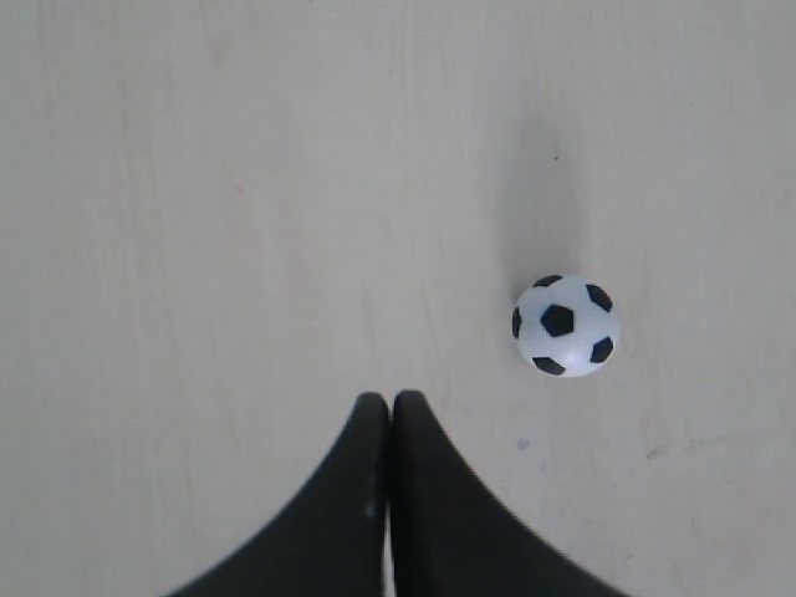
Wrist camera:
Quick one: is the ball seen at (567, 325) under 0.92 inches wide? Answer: No.
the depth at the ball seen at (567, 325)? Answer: Approximately 7.8 inches.
